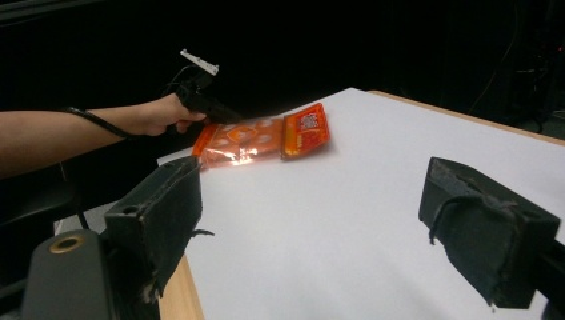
Estimate the distance between the camera and the spot at (x=341, y=203). Reply in plain English. -> Approximately 37.7 centimeters.
Find out if the spot at (x=36, y=284) is farther than 2.4 centimeters from the camera -> yes
Less than 15 centimeters between the lens and the spot at (x=417, y=254)? -> no
distance from the spot at (x=359, y=164) to the spot at (x=509, y=92)? Reply in plain English. -> About 143.2 centimeters, straight-line.
What depth would a depth sensor at the camera report for the spot at (x=212, y=70)? Reply in plain English. -> Estimated at 55.1 centimeters.
